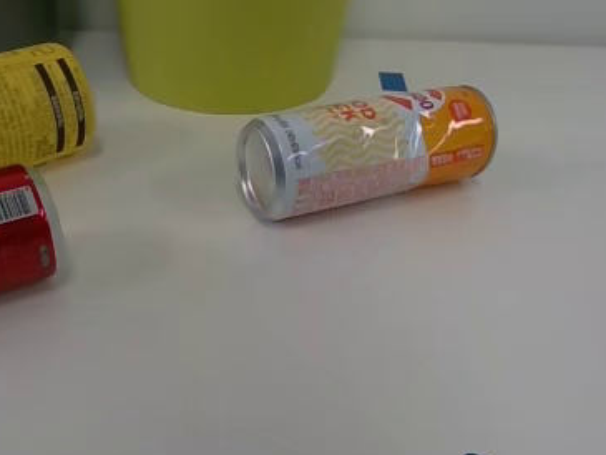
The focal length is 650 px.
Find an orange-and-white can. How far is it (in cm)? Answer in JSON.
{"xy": [278, 166], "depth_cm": 31.2}
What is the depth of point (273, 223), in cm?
34.4
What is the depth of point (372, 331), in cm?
28.0
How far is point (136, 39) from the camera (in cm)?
44.6
